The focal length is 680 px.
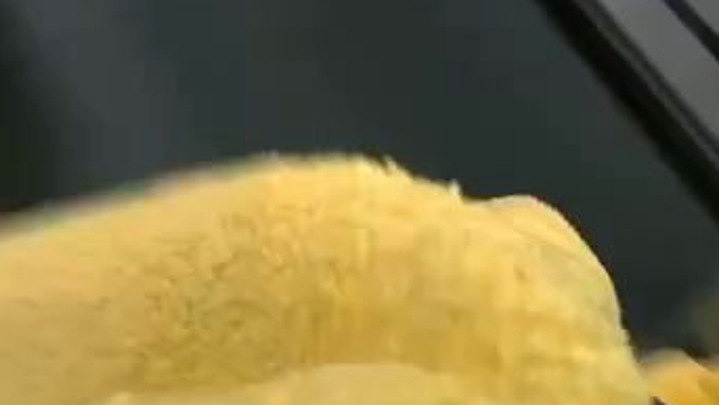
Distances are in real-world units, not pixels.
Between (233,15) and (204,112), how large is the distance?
8.1cm

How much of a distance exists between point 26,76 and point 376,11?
0.216 meters

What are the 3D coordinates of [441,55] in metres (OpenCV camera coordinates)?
(0.057, -0.100, 0.466)

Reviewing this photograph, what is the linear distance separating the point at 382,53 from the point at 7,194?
0.231 m

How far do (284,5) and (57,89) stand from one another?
5.81 inches

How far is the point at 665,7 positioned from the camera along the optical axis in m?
1.713

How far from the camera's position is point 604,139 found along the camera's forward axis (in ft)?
1.443

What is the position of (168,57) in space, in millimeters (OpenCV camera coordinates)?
(-113, -88, 448)

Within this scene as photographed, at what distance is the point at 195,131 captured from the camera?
1.379 ft

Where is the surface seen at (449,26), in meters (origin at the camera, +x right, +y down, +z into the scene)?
(0.065, -0.124, 0.482)

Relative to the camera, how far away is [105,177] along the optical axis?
40.1cm

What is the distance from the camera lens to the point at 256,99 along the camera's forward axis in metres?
0.436

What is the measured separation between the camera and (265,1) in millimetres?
480

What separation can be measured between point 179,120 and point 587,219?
9.88 inches

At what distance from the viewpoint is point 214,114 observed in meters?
0.428

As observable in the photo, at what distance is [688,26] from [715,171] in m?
1.488

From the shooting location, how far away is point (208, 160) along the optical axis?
41.1 cm

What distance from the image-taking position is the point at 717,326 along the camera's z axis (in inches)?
11.48
